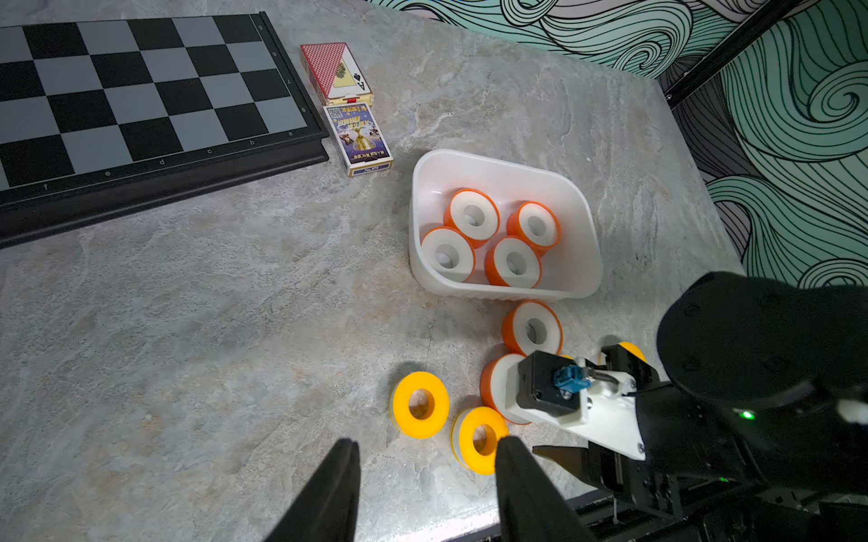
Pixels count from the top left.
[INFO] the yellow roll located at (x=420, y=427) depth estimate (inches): 11.9
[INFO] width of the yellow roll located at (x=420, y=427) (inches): 2.3
